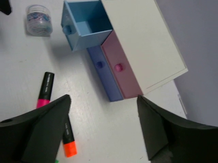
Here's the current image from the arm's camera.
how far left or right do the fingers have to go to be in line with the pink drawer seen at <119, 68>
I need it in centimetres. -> Close to 3 cm to the right.
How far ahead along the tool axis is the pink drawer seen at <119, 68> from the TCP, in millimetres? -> Looks like 134 mm.
